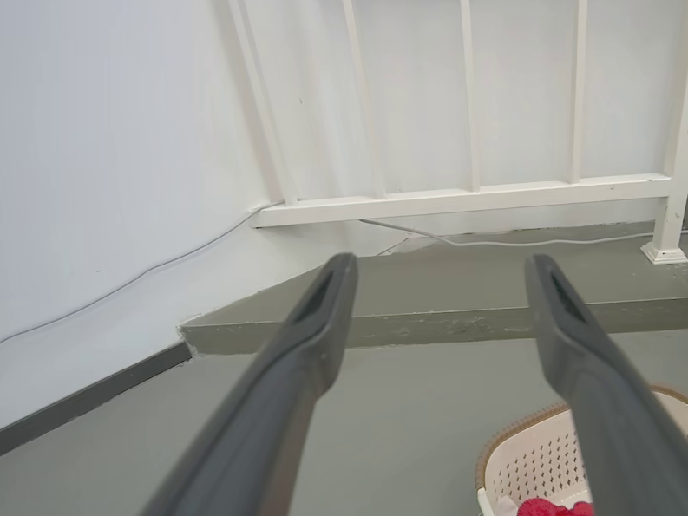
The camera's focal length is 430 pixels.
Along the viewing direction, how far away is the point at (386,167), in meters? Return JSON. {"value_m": 1.075}
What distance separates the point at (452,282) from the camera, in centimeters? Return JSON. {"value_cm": 88.2}
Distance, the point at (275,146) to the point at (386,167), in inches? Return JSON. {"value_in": 12.8}
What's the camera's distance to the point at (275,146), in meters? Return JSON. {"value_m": 0.853}
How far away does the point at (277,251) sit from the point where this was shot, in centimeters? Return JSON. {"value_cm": 99.6}
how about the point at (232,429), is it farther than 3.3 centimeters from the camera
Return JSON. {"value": true}
